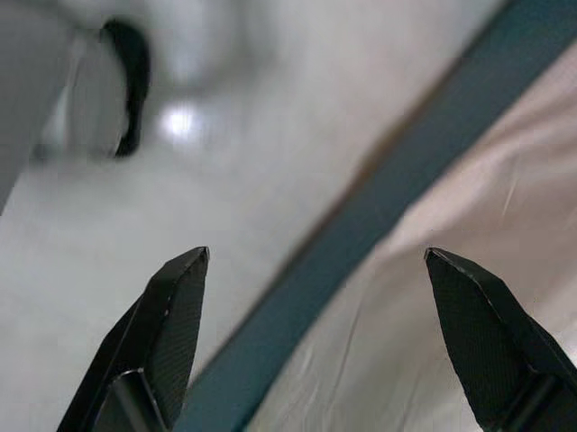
The spot at <371, 167> has a depth from the camera of seven hundred nineteen millimetres.
Comparing the spot at <155, 50> and the spot at <270, 282>, the smaller distance from the camera belongs to the spot at <155, 50>.
Between the spot at <169, 100> and the spot at <305, 211>, the object deeper in the scene is the spot at <305, 211>.
